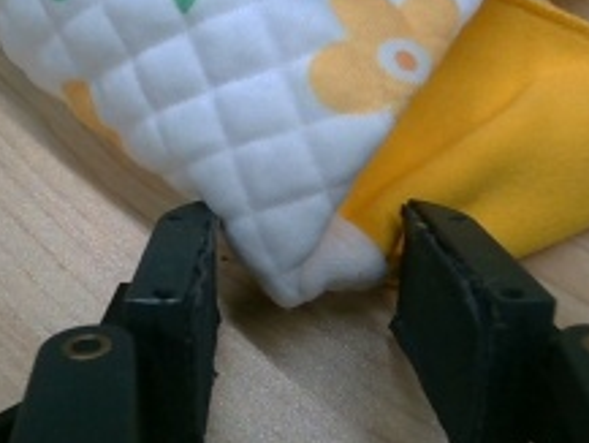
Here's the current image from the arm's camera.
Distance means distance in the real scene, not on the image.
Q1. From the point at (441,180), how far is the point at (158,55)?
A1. 4.9 centimetres.

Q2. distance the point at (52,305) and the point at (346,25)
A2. 7.4 centimetres.

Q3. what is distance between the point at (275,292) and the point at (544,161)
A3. 5.0 centimetres.

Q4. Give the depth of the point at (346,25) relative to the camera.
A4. 8.6 centimetres.

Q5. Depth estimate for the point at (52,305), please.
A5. 11.1 centimetres.

